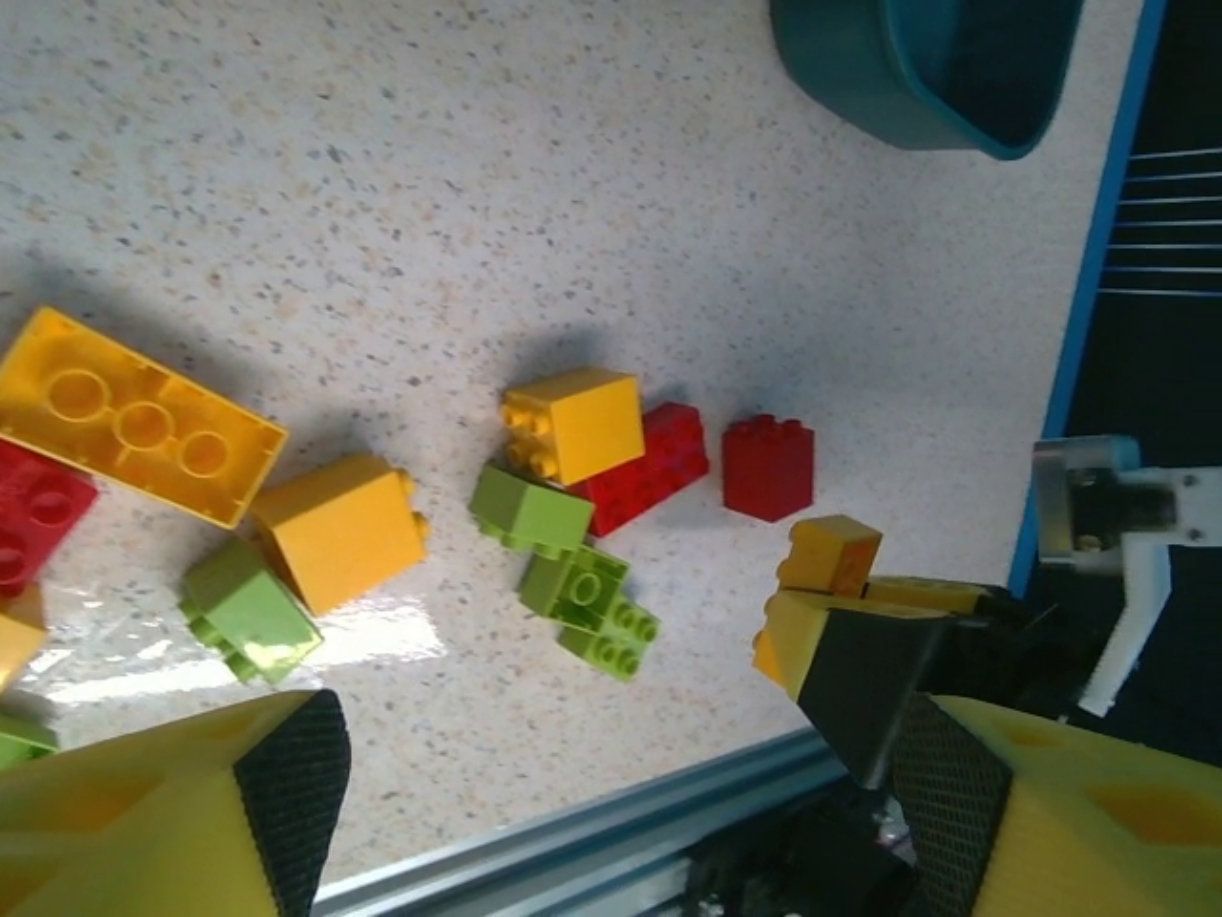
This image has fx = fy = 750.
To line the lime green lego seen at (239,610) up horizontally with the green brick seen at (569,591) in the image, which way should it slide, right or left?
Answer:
right
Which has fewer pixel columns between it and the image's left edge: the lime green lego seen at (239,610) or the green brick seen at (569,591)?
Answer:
the lime green lego
